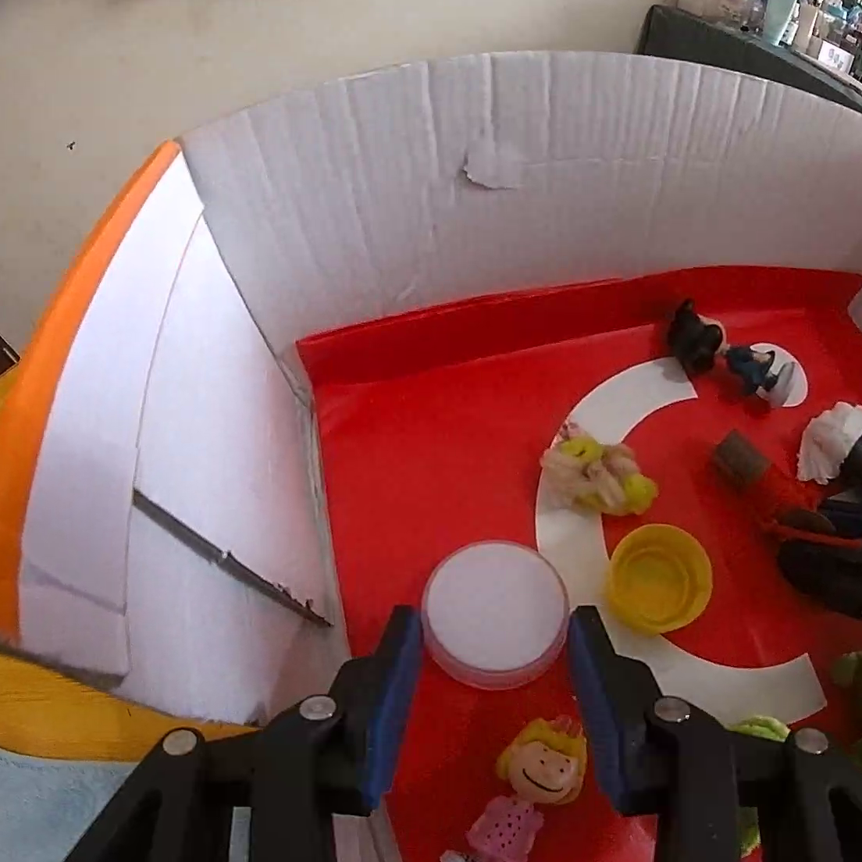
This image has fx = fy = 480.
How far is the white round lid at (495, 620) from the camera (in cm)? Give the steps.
Physical size ≈ 3.8 cm
Edges: (495, 541), (495, 688)
Size in the image = 688 - 541 = 147 px
Distance = focal length * physical size / size in the image = 480 * 3.8 / 147 = 12.4 cm
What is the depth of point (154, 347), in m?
0.063
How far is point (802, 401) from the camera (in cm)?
16.2
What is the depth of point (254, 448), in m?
0.105
